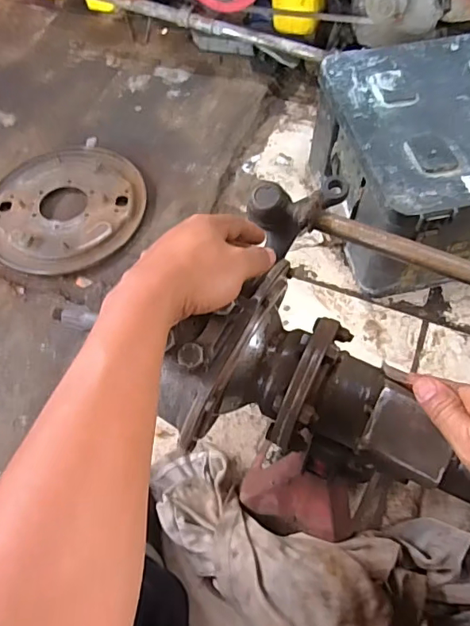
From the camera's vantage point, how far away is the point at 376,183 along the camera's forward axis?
69.0 centimetres

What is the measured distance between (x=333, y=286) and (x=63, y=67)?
799 millimetres

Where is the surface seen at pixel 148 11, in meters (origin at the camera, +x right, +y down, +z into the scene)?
(-0.180, -0.627, 1.014)

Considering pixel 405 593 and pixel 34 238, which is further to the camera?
pixel 34 238

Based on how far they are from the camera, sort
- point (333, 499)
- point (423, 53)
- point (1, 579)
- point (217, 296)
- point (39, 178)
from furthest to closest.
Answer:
point (39, 178) → point (423, 53) → point (333, 499) → point (217, 296) → point (1, 579)

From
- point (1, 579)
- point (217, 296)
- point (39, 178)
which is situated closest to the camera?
point (1, 579)

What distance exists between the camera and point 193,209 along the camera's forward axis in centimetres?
92.2

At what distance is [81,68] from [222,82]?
32.6cm

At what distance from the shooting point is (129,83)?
3.555 feet

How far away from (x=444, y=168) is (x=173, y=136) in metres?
0.557

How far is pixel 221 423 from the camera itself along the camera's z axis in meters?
0.742

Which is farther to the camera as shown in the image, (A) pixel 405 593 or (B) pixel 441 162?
(B) pixel 441 162

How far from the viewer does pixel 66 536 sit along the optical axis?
0.701ft

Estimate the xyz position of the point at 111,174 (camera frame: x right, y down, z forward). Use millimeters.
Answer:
(-236, -265, 941)

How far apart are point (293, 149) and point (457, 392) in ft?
2.551

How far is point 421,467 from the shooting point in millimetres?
375

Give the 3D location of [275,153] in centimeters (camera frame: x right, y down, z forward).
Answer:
(8.3, -33.0, 101.3)

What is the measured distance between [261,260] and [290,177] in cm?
64.6

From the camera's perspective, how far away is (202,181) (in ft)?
3.118

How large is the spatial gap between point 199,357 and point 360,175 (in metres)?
0.519

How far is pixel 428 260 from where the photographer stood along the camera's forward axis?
47.2 cm

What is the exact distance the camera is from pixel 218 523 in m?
0.627

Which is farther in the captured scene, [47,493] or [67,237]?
[67,237]
